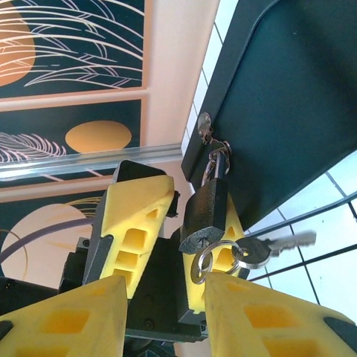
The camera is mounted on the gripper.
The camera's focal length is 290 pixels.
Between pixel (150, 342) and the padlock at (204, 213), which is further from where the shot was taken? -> pixel (150, 342)
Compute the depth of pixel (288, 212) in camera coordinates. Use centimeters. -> 35.4 centimeters
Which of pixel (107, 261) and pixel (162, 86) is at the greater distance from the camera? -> pixel (162, 86)
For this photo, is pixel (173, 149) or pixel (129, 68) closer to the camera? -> pixel (129, 68)
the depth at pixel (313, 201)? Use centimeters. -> 30.7 centimeters
